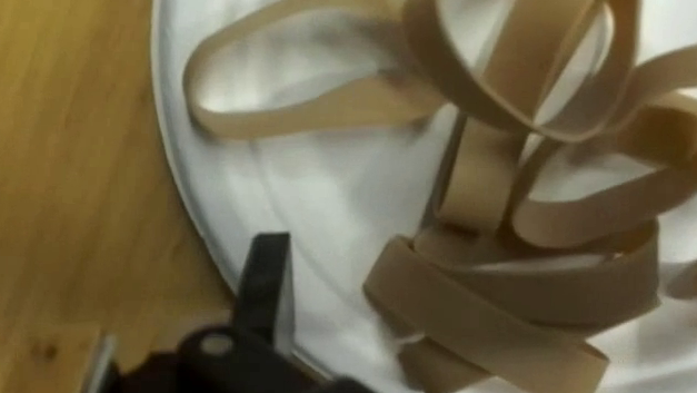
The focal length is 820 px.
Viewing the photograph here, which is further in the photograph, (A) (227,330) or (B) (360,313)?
(B) (360,313)

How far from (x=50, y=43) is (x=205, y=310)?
0.230 feet

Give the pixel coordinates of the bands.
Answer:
(484, 322)

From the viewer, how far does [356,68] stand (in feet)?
0.560

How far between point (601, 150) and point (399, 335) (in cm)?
6.3

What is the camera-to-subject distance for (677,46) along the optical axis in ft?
0.541

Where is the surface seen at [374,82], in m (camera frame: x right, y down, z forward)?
(0.005, -0.024, 0.169)

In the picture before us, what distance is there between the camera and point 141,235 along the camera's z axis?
190 millimetres

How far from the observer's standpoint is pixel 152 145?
18.1 centimetres

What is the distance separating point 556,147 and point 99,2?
99 mm

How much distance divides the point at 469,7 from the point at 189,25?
0.057m

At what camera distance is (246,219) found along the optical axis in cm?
18.2

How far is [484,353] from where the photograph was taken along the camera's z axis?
18.7 centimetres

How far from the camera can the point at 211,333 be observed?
119 mm

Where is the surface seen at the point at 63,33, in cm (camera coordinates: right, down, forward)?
(-6.0, -3.4, 17.2)

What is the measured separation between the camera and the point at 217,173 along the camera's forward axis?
0.177 metres

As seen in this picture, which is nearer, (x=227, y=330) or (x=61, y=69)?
(x=227, y=330)

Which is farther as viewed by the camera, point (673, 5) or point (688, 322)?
point (688, 322)
